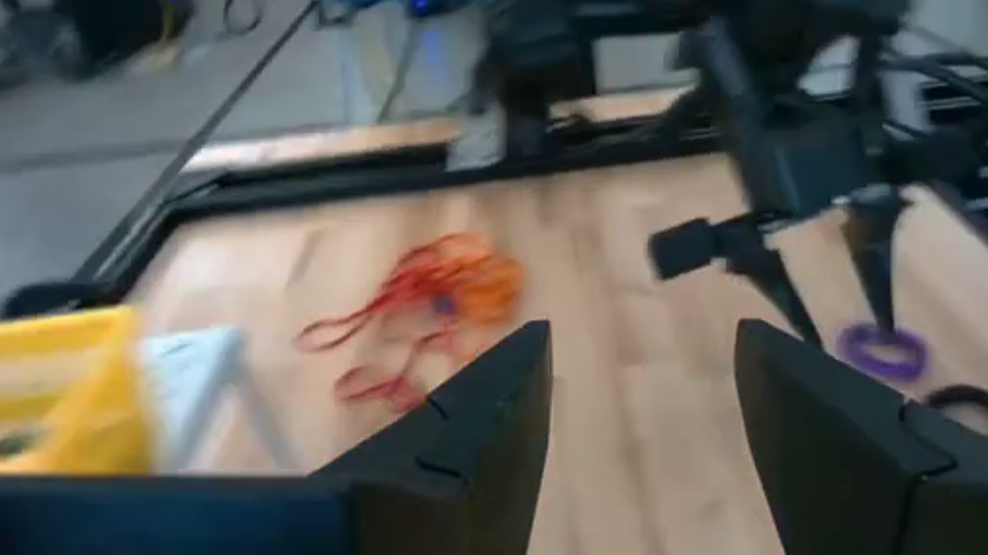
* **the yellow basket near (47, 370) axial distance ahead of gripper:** 86 millimetres
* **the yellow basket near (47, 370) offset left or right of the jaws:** left: 194 millimetres
